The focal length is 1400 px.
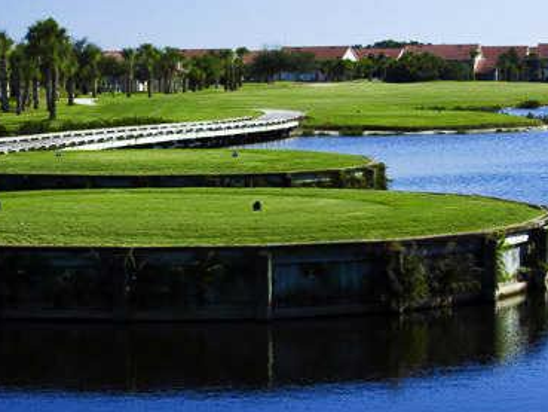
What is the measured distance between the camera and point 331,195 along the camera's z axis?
138ft

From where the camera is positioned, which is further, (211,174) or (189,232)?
(211,174)

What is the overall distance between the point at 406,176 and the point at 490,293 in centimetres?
3694

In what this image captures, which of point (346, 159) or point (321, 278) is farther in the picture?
point (346, 159)

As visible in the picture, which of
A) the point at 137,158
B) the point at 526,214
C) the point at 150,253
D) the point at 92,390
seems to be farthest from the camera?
the point at 137,158

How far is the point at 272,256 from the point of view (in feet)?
96.8

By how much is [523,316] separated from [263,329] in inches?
248

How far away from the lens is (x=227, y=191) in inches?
1747

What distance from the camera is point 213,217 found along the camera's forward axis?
116 feet

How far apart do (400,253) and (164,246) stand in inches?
198

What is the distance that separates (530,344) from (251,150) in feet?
121

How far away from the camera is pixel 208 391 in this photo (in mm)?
24788

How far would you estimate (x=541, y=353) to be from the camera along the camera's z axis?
92.6ft

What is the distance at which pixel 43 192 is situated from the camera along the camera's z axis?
4414cm

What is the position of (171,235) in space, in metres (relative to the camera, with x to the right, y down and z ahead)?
(-2.33, 0.67, 31.84)

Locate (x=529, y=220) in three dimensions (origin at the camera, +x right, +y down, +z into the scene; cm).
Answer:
(625, 37, 3484)

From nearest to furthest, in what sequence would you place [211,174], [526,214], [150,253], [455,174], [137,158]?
[150,253], [526,214], [211,174], [137,158], [455,174]

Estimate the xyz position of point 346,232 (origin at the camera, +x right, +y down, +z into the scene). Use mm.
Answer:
(1677, 618, 32576)

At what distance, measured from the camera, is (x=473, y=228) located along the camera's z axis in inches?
1319

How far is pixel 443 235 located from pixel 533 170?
138 feet

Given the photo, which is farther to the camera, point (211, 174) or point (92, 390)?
point (211, 174)

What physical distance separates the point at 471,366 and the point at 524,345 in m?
2.19

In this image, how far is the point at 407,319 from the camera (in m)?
30.1
